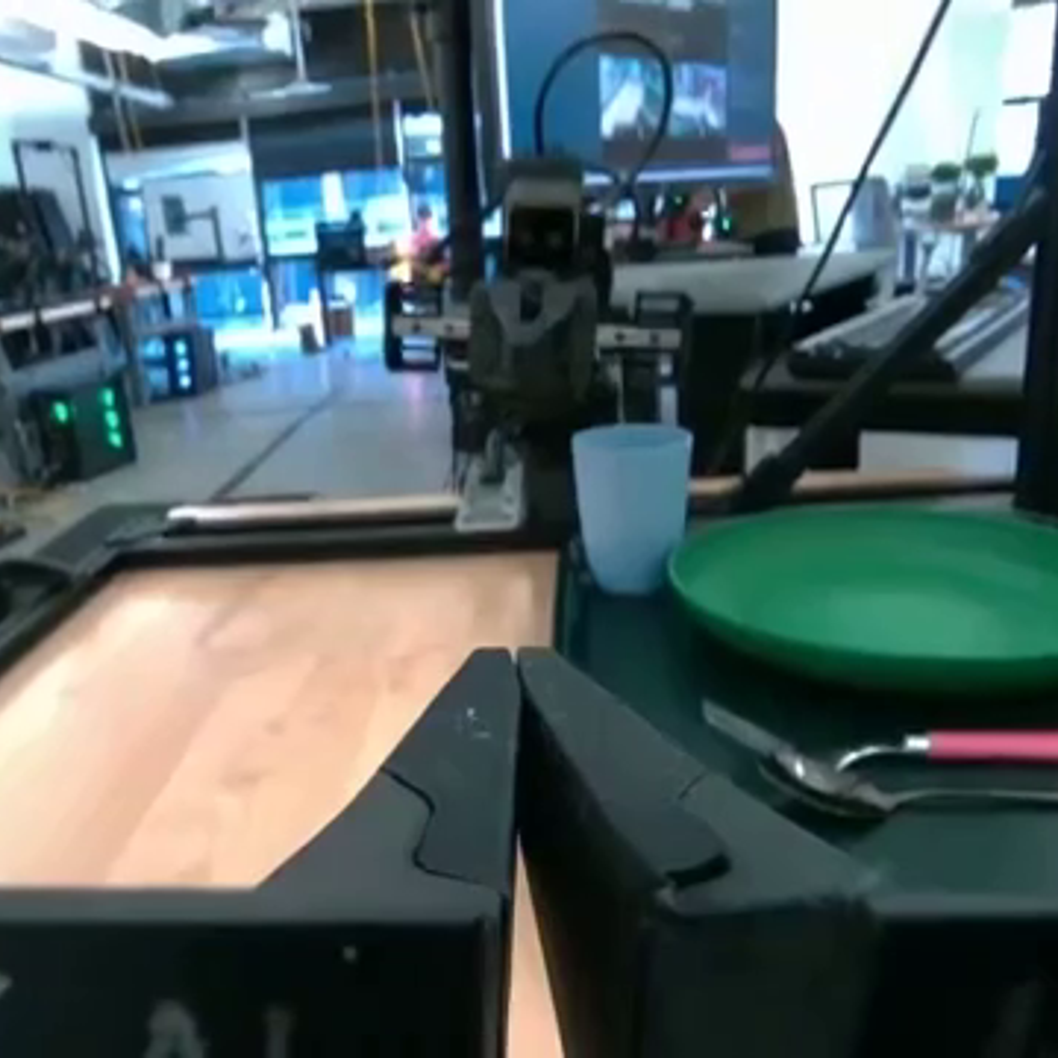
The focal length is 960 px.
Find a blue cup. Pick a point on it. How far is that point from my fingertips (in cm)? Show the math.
Where the fingertips would meet: pixel (522, 704), depth ≈ 11.0 cm
Blue cup: pixel (633, 456), depth ≈ 62.1 cm
Ahead = object depth - fingertip depth = 62.1 - 11.0 = 51.1 cm
Right of the fingertips ≈ 11.9 cm
Down from the fingertips ≈ -7.2 cm
Total distance = √(ahead² + right² + down²) = √(51.1² + 11.9² + (-7.2)²) = 53.0 cm
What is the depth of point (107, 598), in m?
0.738
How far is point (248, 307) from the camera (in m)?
5.754
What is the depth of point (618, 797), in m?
0.072
